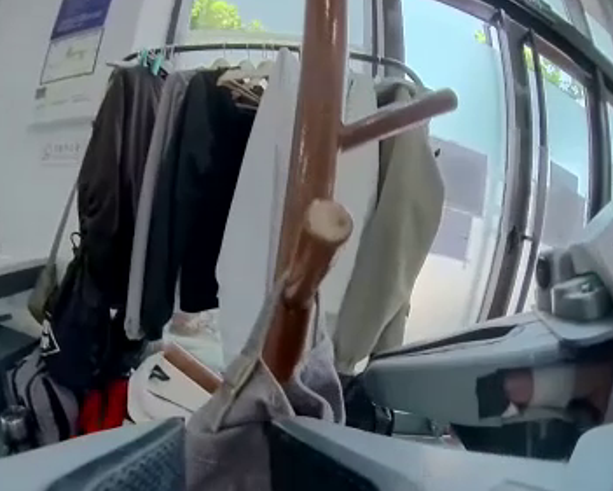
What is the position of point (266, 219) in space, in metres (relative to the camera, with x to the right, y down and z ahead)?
(-0.079, -0.054, 0.537)

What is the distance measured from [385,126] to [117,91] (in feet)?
2.138

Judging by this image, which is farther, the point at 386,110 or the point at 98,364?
the point at 98,364

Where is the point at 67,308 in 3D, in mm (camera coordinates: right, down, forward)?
(-639, 152, 506)

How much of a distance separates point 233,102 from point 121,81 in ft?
0.925

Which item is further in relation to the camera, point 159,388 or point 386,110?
point 159,388

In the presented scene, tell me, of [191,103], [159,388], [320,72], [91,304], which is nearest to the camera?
[320,72]

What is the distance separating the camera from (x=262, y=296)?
1.746 ft

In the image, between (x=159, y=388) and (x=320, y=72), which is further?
(x=159, y=388)

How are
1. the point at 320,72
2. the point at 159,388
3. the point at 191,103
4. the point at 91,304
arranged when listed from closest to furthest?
the point at 320,72 → the point at 91,304 → the point at 191,103 → the point at 159,388

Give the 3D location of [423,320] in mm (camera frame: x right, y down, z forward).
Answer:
(579, 342, 1264)

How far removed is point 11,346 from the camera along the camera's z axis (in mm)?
501

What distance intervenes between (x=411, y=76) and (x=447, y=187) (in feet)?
1.929

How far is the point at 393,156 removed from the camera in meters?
0.548

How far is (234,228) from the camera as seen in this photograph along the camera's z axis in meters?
0.533

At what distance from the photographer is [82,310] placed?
0.488 m

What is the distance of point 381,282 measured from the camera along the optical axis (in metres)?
0.514

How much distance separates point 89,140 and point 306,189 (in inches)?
24.71

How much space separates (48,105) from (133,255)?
33.65 inches

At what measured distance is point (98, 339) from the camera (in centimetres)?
53.9

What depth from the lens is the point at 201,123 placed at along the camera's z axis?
0.538 m

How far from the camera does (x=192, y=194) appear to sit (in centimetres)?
53.7

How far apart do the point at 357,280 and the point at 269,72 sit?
61.6 centimetres
